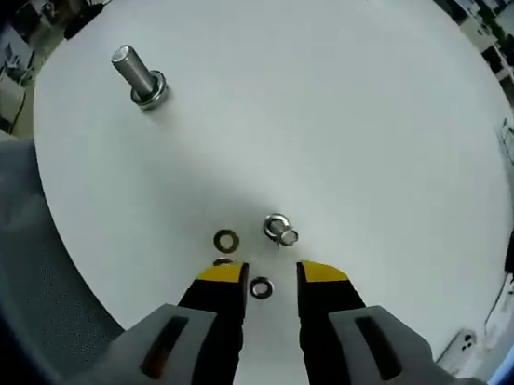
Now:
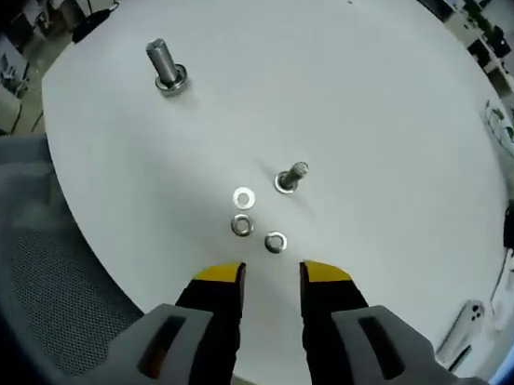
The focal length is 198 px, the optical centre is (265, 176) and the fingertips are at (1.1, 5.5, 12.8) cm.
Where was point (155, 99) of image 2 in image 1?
[132, 113]
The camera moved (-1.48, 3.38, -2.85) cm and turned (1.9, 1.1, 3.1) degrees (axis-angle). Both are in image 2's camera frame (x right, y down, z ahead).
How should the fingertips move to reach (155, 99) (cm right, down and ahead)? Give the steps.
Match in image 1: (132, 113)
Lens distortion: too large to triangulate
Estimated depth ≈ 18.6 cm
Right of the camera ≈ -12.3 cm
Down from the camera ≈ -8.6 cm
From the fingertips = (right, down, depth) − fingertips = (-12.3, -8.6, 18.6) − (1.1, 5.5, 12.8) = (-13.4, -14.1, 5.8) cm
Between the fingers? no
